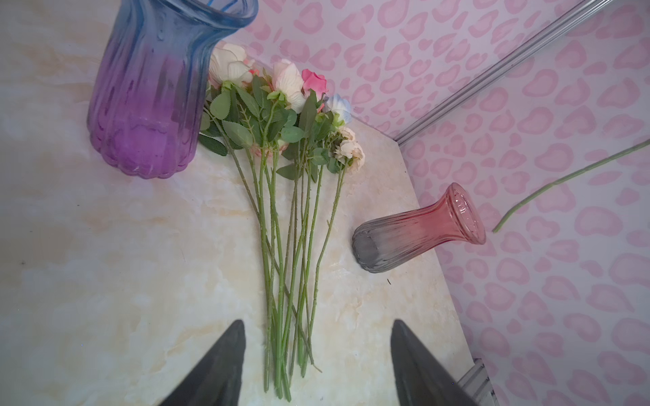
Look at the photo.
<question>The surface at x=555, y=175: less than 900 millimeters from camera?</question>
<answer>yes</answer>
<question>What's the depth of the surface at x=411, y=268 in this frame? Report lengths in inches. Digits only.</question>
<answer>23.9</answer>
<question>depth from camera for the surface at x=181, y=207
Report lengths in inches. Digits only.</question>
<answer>11.7</answer>
